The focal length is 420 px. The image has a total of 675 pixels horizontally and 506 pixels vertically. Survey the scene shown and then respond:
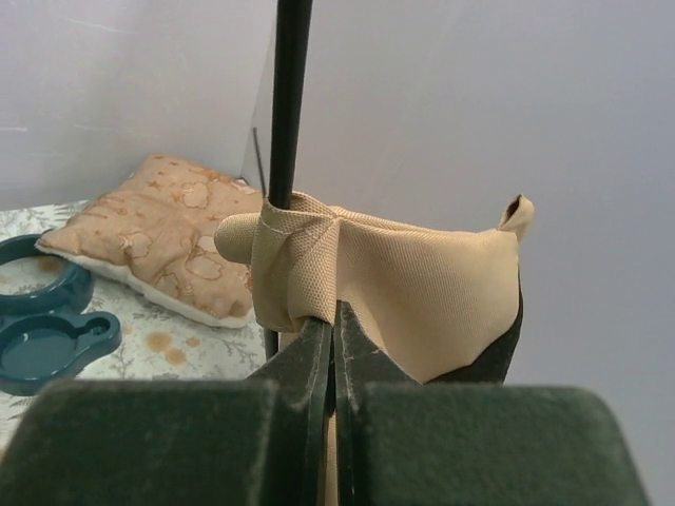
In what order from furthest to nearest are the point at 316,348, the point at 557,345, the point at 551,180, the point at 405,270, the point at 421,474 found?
the point at 557,345
the point at 551,180
the point at 405,270
the point at 316,348
the point at 421,474

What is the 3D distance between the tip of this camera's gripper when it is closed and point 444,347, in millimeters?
53

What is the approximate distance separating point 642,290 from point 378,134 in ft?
1.514

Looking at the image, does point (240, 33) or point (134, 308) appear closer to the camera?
point (134, 308)

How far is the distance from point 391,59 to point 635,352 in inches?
21.92

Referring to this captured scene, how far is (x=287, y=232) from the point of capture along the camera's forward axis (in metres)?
0.125

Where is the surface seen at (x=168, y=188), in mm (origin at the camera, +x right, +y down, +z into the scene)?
(-320, -131, 778)

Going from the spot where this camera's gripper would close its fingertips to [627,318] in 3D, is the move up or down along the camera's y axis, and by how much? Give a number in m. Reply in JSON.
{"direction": "down", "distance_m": 0.059}

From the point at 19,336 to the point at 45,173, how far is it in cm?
36.3

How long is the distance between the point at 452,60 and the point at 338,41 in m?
0.244

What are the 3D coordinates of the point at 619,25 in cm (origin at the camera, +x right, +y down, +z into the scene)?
(31.9, -26.2, 46.3)

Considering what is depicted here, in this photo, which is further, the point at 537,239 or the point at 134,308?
the point at 134,308

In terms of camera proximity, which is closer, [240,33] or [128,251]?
[128,251]

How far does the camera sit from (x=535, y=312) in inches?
23.96

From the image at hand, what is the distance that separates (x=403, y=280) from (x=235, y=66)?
2.851 feet

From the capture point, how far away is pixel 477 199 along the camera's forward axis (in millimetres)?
632

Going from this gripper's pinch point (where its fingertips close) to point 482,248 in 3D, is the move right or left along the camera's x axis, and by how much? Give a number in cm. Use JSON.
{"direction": "right", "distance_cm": 6.1}

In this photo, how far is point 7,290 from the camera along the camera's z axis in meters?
0.648

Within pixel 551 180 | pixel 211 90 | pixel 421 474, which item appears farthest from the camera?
pixel 211 90

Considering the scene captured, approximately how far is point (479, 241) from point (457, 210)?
0.514 meters

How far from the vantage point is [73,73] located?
0.708 metres

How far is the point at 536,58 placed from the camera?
1.734 feet

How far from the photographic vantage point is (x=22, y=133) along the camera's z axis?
726 millimetres

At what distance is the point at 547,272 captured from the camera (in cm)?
58.1

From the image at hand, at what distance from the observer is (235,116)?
960 millimetres

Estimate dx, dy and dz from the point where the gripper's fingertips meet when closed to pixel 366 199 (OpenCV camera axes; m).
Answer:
(0.056, -0.130, 0.644)

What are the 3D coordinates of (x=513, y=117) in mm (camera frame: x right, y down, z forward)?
(241, -193, 566)
